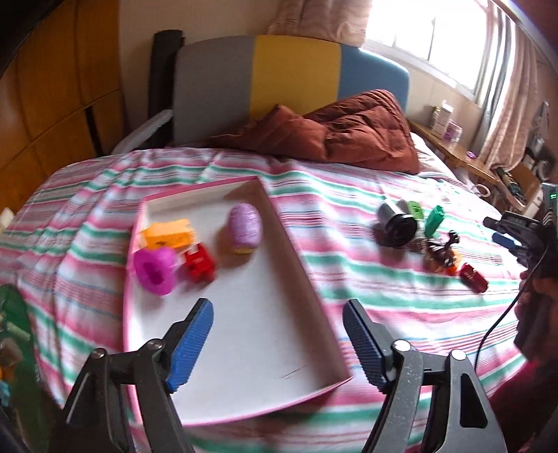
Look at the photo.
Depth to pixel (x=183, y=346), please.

0.072 metres or so.

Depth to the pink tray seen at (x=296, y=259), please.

0.229 metres or so.

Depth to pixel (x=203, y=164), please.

0.392 metres or so.

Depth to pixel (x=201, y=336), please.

0.093 metres or so.

